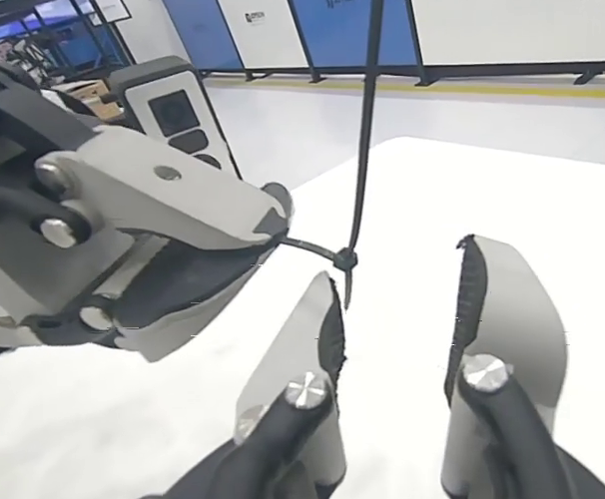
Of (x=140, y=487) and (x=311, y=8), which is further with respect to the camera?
(x=311, y=8)

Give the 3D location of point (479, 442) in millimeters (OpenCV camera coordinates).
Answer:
(33, 35, 74)

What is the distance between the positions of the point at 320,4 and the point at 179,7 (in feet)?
6.884

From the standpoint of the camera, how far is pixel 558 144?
173.5cm

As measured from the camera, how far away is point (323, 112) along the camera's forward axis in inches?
125.38

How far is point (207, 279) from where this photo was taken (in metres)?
0.169

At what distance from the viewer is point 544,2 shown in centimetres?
215.2

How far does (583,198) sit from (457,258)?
0.140 metres

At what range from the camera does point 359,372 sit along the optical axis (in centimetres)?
31.1

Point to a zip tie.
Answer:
[366, 80]

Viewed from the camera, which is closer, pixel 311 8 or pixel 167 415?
pixel 167 415

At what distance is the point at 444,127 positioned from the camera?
225.9 cm

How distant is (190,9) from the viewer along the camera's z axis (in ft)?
16.268

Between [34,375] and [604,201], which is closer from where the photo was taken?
[604,201]

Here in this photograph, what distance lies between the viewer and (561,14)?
211.1cm

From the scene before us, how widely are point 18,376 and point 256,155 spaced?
100.55 inches

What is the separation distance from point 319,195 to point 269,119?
9.825ft

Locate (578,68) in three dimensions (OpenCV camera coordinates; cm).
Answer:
(145.8, -95.4, 216.0)
